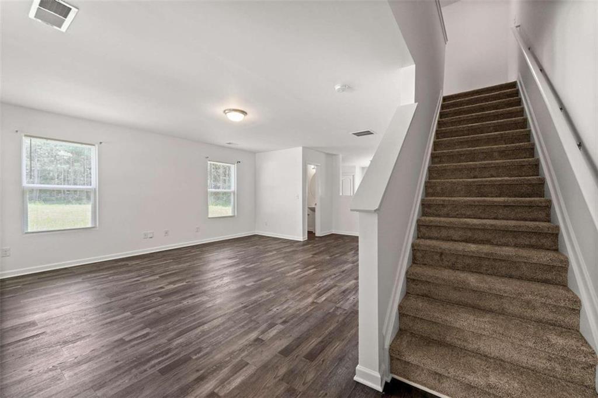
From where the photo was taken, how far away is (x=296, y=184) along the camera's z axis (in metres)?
6.41

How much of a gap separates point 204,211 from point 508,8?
24.6 ft

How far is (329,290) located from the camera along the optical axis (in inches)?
115

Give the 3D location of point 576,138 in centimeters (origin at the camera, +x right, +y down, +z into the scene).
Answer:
(165, -36, 142)

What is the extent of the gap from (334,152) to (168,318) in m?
6.01

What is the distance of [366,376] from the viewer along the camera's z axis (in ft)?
4.79

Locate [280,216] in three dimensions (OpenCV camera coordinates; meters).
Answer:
(-0.53, 0.50, 6.71)

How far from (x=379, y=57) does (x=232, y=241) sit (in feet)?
16.8

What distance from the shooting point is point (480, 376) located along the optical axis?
4.19ft

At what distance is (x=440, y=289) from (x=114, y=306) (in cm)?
313

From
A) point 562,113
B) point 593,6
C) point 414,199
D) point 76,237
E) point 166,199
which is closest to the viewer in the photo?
point 593,6

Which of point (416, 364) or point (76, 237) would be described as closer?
point (416, 364)

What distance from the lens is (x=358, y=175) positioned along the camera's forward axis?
1061 cm

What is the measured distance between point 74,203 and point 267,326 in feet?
13.2

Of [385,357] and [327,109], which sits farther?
[327,109]

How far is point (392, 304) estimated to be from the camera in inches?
64.2

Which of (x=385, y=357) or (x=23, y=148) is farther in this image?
(x=23, y=148)

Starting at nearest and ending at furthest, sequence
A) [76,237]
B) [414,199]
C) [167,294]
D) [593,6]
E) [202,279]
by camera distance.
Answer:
[593,6] < [414,199] < [167,294] < [202,279] < [76,237]

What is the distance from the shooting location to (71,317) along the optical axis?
232 centimetres

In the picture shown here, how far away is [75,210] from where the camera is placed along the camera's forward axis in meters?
3.97

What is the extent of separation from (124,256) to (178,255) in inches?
37.2

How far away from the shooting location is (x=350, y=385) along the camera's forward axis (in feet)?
4.79

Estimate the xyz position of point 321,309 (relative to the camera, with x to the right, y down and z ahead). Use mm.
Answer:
(231, 1136, 2453)
